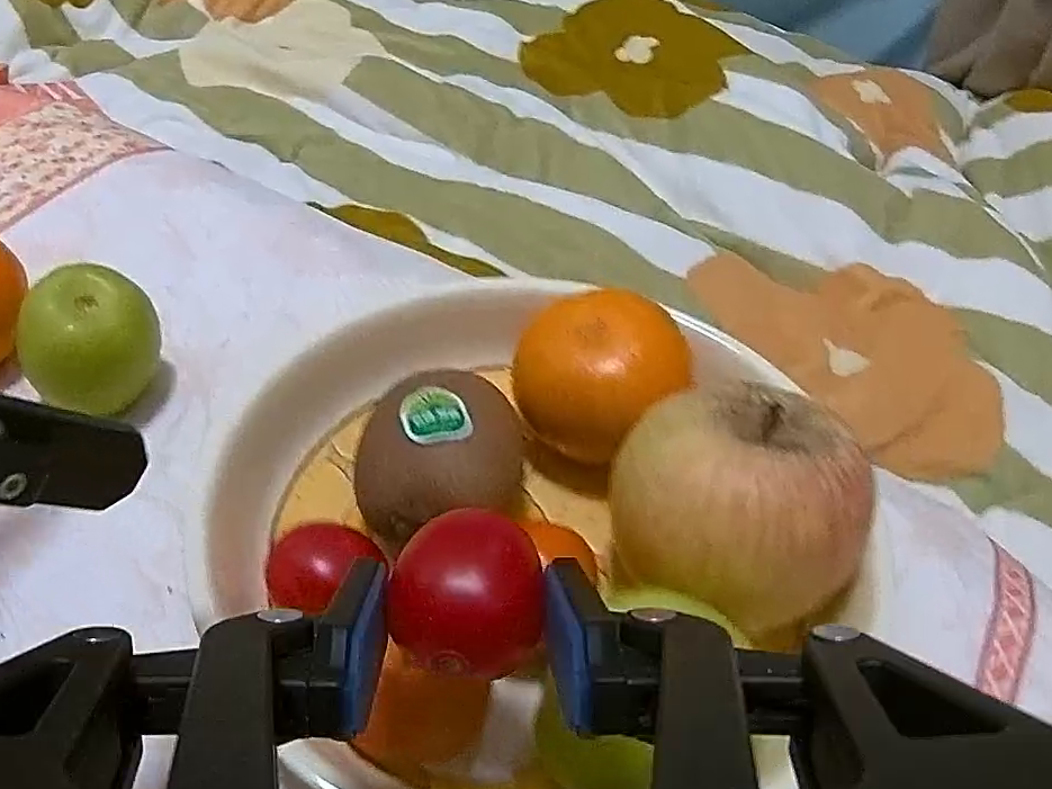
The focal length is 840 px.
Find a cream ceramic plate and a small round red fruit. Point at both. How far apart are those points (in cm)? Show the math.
Cream ceramic plate: at (299, 426), depth ≈ 26.6 cm
Small round red fruit: at (461, 603), depth ≈ 13.3 cm
Difference across the image ≈ 5.6 cm
Depth difference = 26.6 - 13.3 = 13.3 cm
Total distance = √(difference across the image² + depth difference²) = √(5.6² + 13.3²) = 14.4 cm
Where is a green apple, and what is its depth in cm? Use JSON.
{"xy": [87, 330], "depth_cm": 25.8}
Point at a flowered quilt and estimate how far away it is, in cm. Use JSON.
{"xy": [981, 278], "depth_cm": 63.4}
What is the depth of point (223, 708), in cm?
7.7
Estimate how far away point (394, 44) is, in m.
0.92
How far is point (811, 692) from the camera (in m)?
0.09
